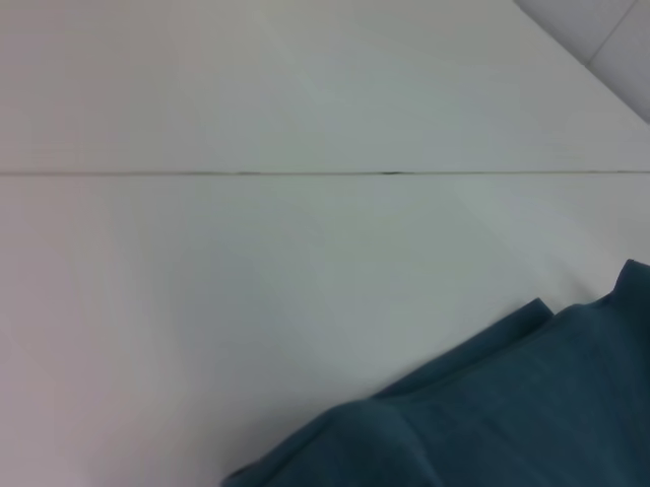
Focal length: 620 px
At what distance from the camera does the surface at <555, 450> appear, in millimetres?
285 millimetres

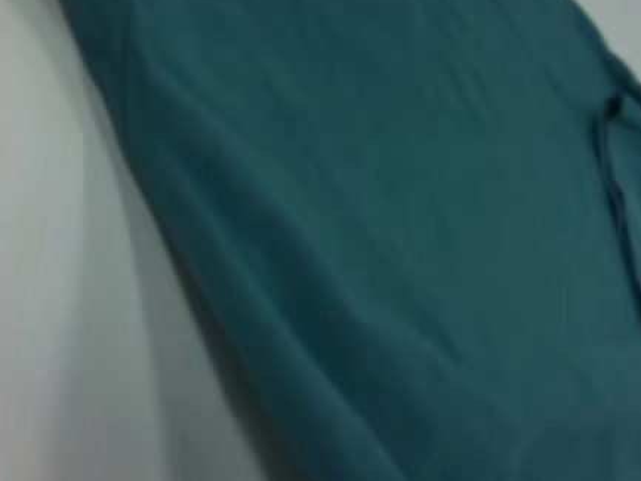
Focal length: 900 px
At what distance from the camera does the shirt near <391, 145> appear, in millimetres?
380 millimetres

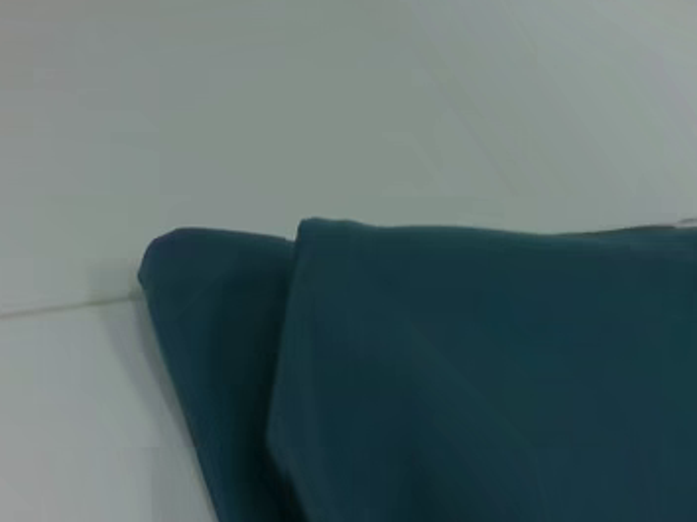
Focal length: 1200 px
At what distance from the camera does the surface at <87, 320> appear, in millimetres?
324 millimetres

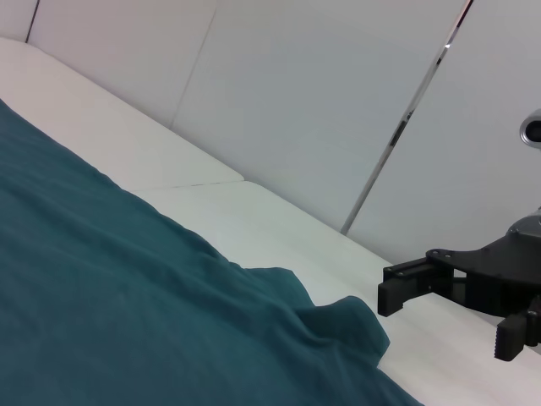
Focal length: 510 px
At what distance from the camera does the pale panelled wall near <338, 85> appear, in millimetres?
802 millimetres

